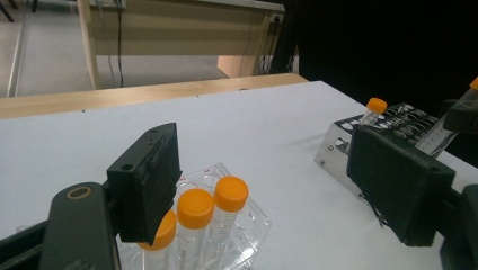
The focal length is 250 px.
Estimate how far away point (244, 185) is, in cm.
15.5
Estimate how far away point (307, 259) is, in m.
0.255
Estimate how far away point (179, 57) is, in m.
2.507
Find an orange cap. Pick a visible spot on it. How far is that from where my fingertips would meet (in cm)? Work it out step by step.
Where the fingertips would meet: at (260, 139), depth ~ 11.2 cm
Orange cap: at (231, 191), depth ~ 14.8 cm
Ahead = object depth - fingertip depth = 14.8 - 11.2 = 3.6 cm
Right of the fingertips ~ -1.4 cm
Down from the fingertips ~ 3.2 cm
Distance = sqrt(ahead**2 + right**2 + down**2) = sqrt(3.6**2 + (-1.4)**2 + 3.2**2) = 5.0 cm
